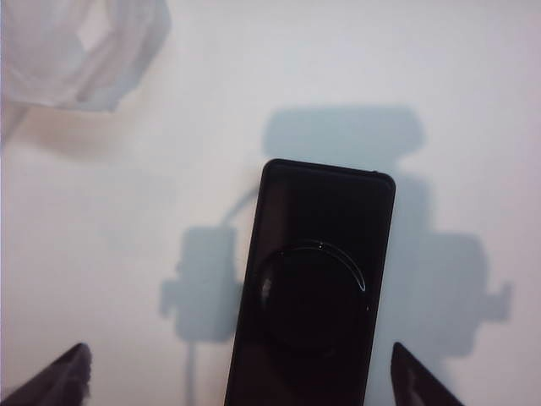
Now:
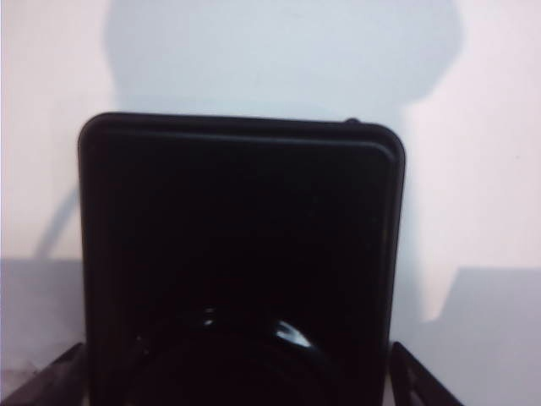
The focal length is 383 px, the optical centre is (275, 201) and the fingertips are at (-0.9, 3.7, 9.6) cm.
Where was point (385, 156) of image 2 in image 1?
[387, 187]
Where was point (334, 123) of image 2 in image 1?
[367, 171]
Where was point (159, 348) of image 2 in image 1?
[285, 253]
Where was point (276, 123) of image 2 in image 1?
[344, 166]
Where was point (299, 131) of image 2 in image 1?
[353, 170]
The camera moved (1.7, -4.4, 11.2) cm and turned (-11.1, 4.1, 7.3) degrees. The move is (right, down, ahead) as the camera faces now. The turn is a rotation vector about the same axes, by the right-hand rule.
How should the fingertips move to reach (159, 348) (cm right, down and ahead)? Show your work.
Same point in image 1: (285, 253)
Lens distortion: small
Corrected for the turn = (285, 253) rotated by (11.1, -4.1, -7.3) degrees = (259, 179)
Shift in y = 179 - 348 = -169 px
Pixels from centre = 179 - 201 = -22 px
Depth = (focal length * move down - pixels from centre * move ahead) / shift = (383 * (-4.4) - (-22) * 11.2) / (-169) = (-1685.2 - (-246.4)) / (-169) = -1438.8 / (-169) = 8.5 cm
Right of the camera = (x - centre x) * depth / focal length = (159 - 275) * 8.5 / 383 = -2.6 cm
Down from the camera = (y - centre y) * depth / focal length = (348 - 201) * 8.5 / 383 = 3.3 cm
Offset = (right, down, depth) - fingertips = (-2.6, 3.3, 8.5) - (-0.9, 3.7, 9.6) = (-1.7, -0.4, -1.1) cm
If I closed now, would that point be between the fingertips? yes
